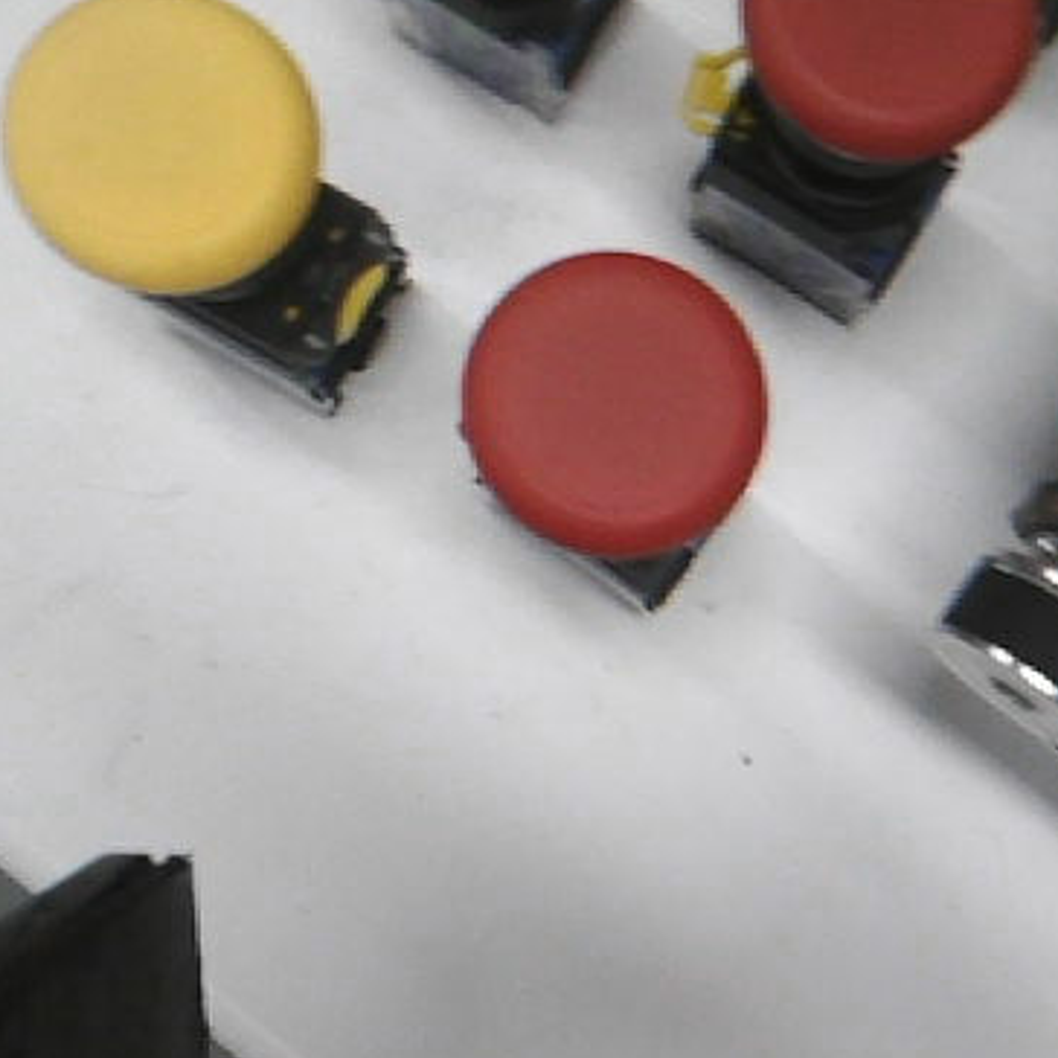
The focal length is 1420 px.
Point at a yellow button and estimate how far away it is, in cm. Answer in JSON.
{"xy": [164, 132], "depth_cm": 17.5}
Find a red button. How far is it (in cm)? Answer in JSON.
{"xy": [614, 388], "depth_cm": 17.7}
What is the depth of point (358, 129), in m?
0.252
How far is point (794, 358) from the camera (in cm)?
25.3
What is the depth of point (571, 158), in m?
0.254
